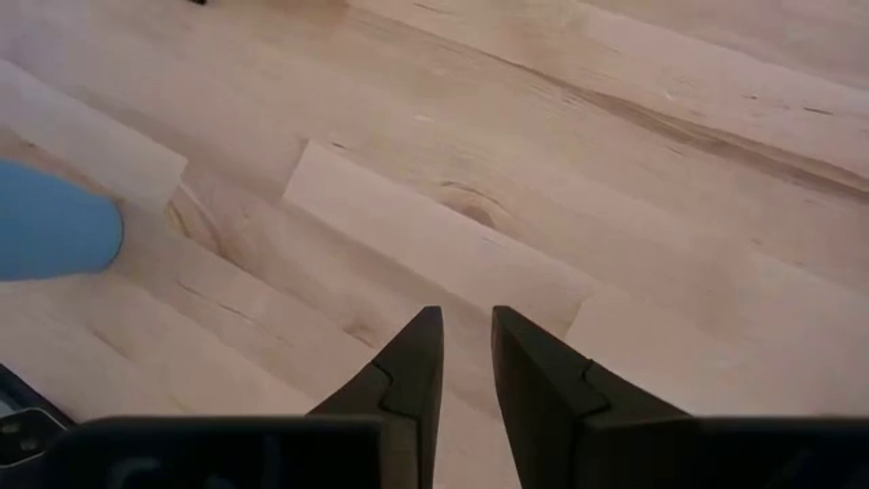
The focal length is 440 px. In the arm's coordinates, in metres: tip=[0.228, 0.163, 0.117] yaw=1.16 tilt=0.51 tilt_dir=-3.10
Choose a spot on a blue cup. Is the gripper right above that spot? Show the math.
Blue cup: pixel (61, 224)
Where the gripper would land: (509, 304)
Error right in the picture ~ -0.262 m
Error up in the picture ~ 0.046 m
Picture right, in the arm's axes = (cos(yaw), sin(yaw)) = (cos(1.16), sin(1.16)) = (0.399, 0.917)
Picture up, in the arm's axes = (-sin(yaw), cos(yaw)) = (-0.917, 0.399)
Move = error right * picture right + error up * picture up = -0.262 * (0.399, 0.917) + 0.046 * (-0.917, 0.399) = (-0.147, -0.222) m
New position = tip + move = (0.228, 0.163) + (-0.147, -0.222) = (0.081, -0.059) m
Distance to move = sqrt((-0.147)**2 + (-0.222)**2) = 0.266 m
Lined up (within 0.02 m)? 0.266 >= 0.02, so no
